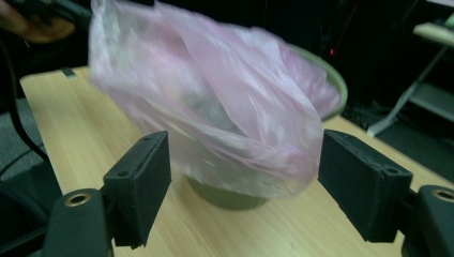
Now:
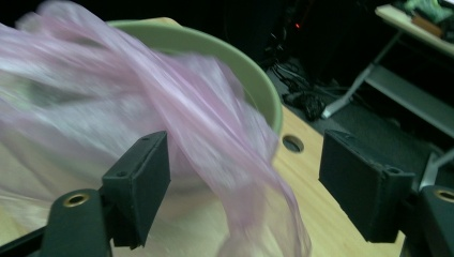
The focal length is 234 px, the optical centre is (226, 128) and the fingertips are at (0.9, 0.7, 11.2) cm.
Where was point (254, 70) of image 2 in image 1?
[310, 58]
